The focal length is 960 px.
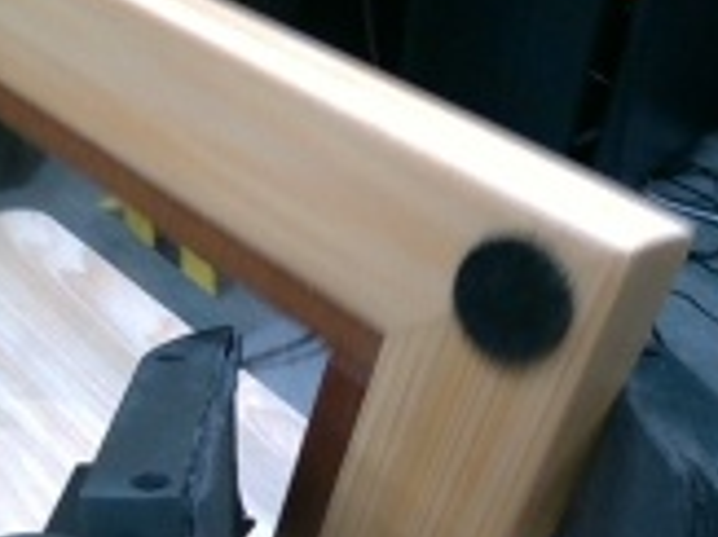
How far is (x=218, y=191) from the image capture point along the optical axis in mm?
88

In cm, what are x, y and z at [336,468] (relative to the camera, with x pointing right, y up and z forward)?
(-0.2, -1.8, 8.5)

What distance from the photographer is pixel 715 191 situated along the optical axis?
193.8 centimetres

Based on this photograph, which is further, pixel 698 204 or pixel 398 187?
pixel 698 204

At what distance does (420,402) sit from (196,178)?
3.0 cm

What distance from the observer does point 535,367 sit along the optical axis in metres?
0.074

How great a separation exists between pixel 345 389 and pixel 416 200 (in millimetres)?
18

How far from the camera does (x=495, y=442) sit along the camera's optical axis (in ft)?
0.252

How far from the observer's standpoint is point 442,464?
0.080 m

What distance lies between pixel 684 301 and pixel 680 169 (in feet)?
1.445

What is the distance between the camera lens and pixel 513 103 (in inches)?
61.27

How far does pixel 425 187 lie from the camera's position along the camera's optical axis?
0.249 ft

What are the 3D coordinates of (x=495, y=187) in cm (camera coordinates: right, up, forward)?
(1.0, 0.6, 7.3)

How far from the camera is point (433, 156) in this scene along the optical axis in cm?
7.5

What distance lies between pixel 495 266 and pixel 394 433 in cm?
1.8

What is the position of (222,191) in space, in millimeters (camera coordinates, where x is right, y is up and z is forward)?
(-12, 7, 87)

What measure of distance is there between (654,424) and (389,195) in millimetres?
28

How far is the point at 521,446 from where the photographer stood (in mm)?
76

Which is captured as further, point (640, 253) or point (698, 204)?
point (698, 204)

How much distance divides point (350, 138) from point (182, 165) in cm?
1.9
